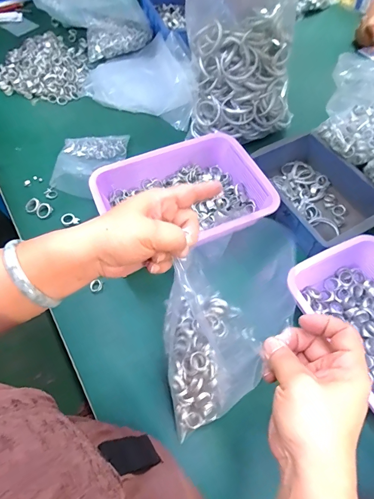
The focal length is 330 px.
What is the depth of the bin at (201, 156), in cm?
63.1
